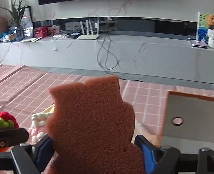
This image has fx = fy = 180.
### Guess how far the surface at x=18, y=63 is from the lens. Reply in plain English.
The z-distance from the camera to the surface at x=18, y=63 is 206.7 cm.

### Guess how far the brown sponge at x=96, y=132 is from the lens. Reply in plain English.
The z-distance from the camera to the brown sponge at x=96, y=132 is 11.9 cm.

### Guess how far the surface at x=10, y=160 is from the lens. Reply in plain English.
The z-distance from the camera to the surface at x=10, y=160 is 7.7 cm.

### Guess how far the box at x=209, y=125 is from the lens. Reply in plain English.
The z-distance from the camera to the box at x=209, y=125 is 34.2 cm.

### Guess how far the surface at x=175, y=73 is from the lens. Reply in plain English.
The z-distance from the camera to the surface at x=175, y=73 is 155.4 cm.

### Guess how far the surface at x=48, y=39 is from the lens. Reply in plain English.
The z-distance from the camera to the surface at x=48, y=39 is 185.3 cm.

